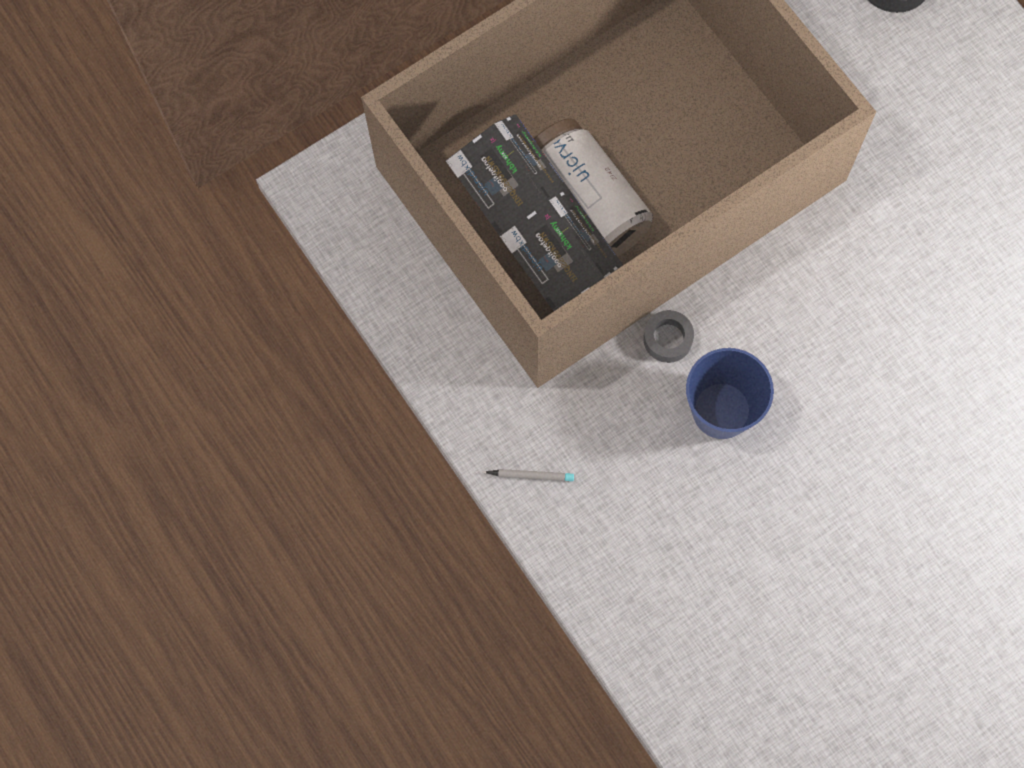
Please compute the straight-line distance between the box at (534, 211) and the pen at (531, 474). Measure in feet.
0.9
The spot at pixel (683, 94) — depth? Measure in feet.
6.2
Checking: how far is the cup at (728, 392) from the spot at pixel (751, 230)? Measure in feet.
0.5
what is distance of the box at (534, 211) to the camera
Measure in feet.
5.6
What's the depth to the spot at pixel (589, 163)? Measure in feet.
5.8
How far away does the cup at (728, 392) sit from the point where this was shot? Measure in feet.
5.9
